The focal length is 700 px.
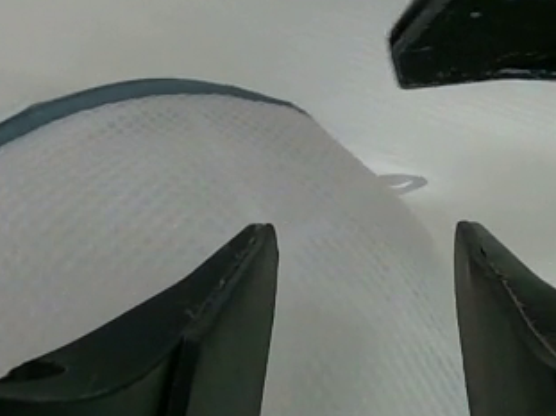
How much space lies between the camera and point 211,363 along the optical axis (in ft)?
0.316

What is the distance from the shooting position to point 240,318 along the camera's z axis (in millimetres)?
116

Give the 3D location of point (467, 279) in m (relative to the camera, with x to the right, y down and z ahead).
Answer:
(0.035, 0.013, 0.126)

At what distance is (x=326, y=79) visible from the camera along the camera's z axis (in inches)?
13.84

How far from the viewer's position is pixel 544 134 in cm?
35.8

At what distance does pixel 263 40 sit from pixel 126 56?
0.222 feet

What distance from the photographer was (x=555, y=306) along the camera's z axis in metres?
0.094

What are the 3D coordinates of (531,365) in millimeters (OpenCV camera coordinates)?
(29, 18, 78)

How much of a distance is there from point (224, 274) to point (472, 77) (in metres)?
0.091

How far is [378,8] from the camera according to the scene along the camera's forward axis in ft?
1.197

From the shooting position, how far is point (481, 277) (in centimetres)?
11.0

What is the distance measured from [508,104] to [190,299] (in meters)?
0.297

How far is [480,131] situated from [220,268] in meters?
0.267

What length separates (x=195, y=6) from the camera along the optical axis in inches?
13.90

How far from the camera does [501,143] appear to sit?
35.4 cm

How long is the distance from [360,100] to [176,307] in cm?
26.5

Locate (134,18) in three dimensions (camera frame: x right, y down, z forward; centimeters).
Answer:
(-7.0, -9.4, 34.8)
